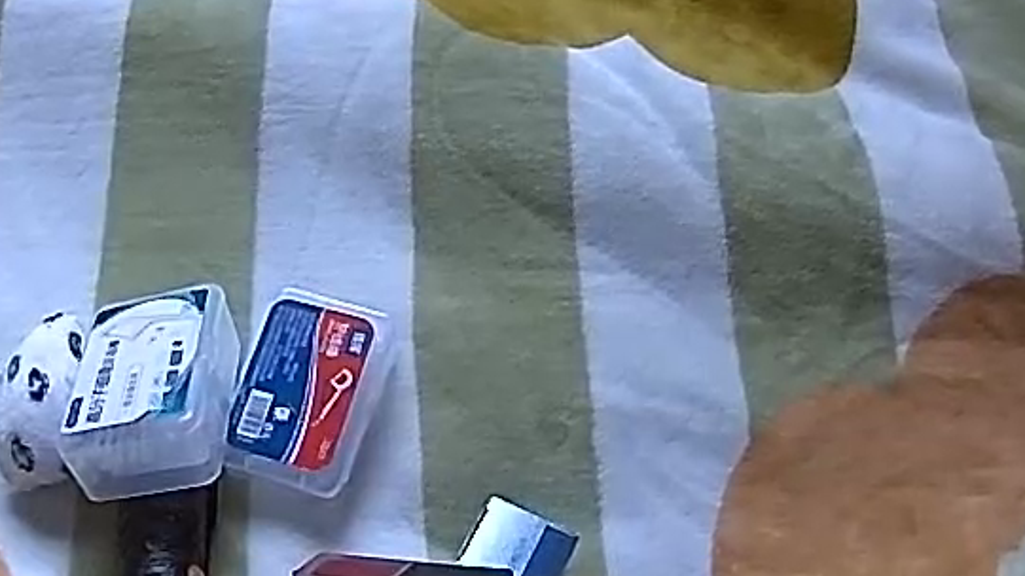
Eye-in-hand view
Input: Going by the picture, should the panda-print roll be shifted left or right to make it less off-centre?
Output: right
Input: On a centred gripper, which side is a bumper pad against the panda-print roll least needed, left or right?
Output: right
